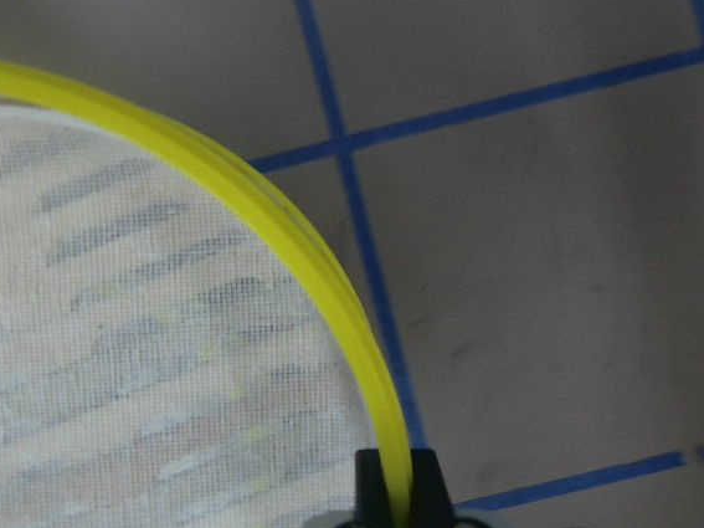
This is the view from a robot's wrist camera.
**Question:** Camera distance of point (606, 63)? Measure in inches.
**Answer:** Around 13.8 inches.

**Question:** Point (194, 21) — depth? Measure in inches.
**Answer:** Estimated at 14.0 inches.

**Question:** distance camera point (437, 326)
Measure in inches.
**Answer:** Around 13.9 inches.

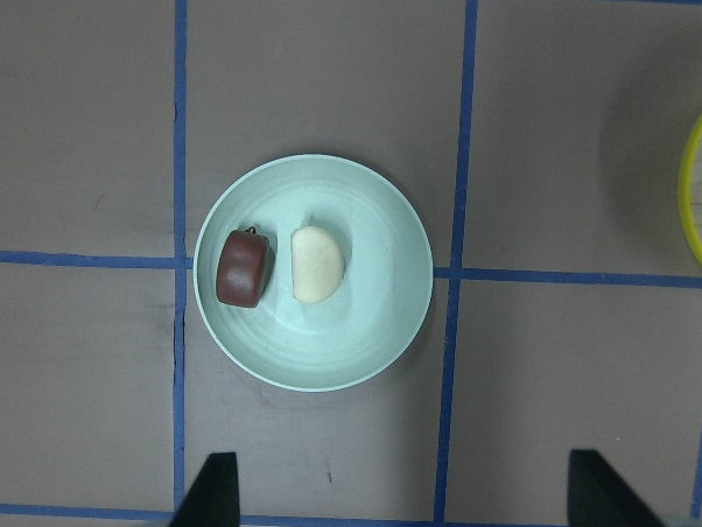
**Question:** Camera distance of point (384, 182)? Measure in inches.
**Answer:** Around 17.3 inches.

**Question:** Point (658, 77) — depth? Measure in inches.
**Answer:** Estimated at 17.9 inches.

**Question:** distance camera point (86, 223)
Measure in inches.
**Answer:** Around 18.7 inches.

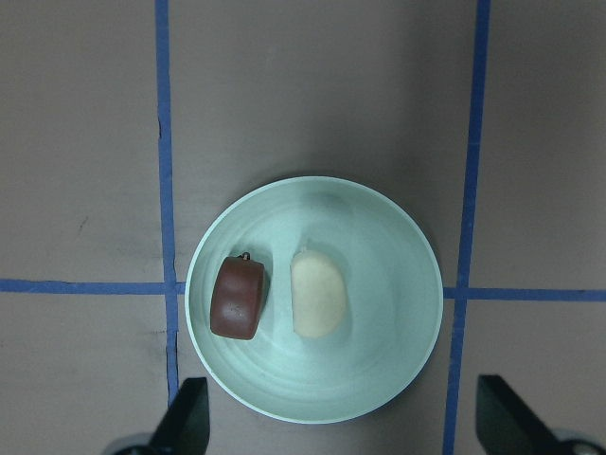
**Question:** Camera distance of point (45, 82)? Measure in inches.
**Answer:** Around 13.3 inches.

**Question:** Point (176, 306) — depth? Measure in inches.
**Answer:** Estimated at 14.4 inches.

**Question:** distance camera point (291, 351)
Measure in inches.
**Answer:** Around 14.5 inches.

